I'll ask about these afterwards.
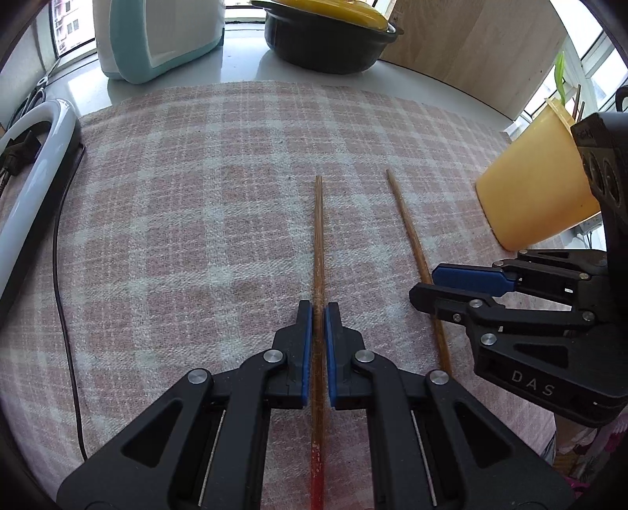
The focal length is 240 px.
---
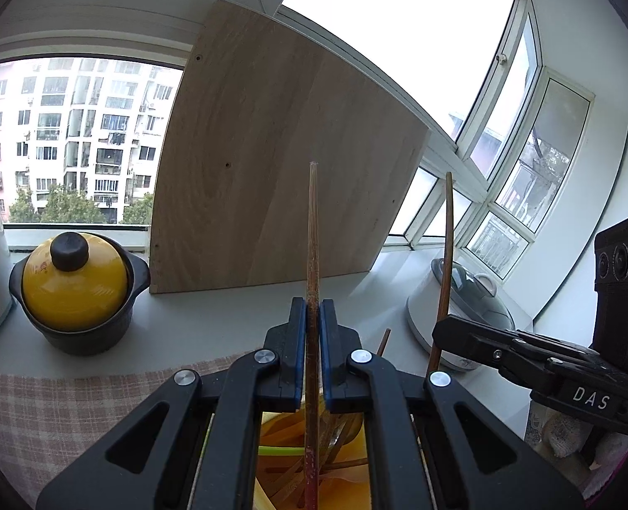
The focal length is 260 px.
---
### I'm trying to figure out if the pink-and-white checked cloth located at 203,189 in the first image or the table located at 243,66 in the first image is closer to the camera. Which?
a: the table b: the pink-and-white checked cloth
b: the pink-and-white checked cloth

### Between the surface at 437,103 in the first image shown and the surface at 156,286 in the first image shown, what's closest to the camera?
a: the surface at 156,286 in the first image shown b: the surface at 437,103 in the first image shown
a: the surface at 156,286 in the first image shown

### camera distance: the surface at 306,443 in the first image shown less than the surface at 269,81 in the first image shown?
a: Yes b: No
a: Yes

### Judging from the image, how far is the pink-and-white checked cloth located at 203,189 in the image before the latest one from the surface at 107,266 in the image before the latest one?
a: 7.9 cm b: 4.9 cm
a: 7.9 cm

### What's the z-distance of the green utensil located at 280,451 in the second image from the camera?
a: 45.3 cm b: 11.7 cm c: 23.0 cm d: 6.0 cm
b: 11.7 cm

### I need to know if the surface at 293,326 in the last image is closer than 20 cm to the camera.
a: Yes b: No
a: Yes

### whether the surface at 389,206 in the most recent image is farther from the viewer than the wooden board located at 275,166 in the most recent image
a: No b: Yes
b: Yes

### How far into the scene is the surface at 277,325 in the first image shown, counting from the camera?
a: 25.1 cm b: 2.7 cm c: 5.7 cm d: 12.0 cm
d: 12.0 cm

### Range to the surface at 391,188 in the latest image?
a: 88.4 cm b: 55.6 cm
b: 55.6 cm

